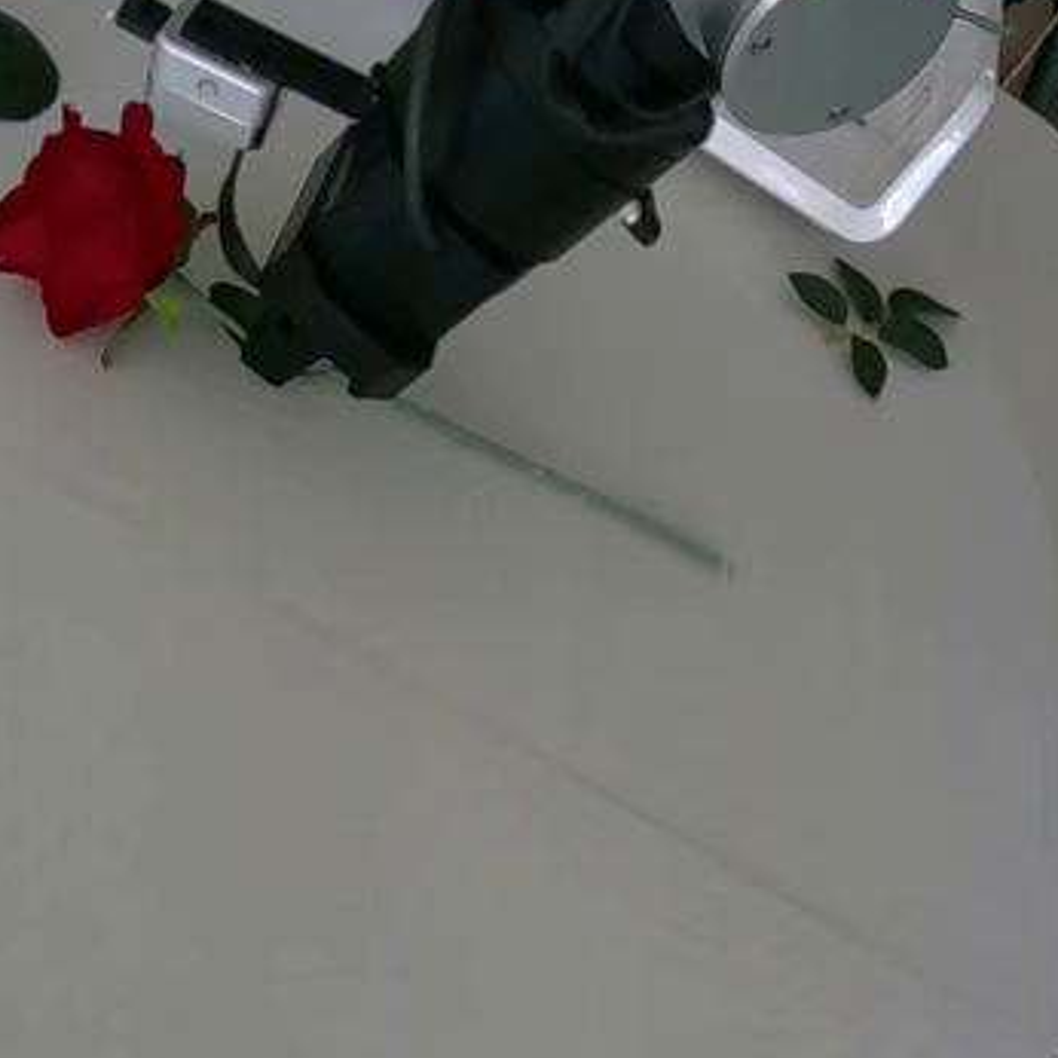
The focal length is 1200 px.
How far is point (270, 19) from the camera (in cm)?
63.2
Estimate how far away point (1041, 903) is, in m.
0.53
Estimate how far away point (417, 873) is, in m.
0.41
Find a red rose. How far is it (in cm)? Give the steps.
Pixel: (93, 224)
Edge pixels: (43, 296), (154, 138)
Apparent span = √((154 − 43)² + (296 − 138)²) = 193 px
Actual span ≈ 7.2 cm
Distance from the camera = focal length × actual span / apparent span = 1200 × 7.2 / 193 = 44.8 cm
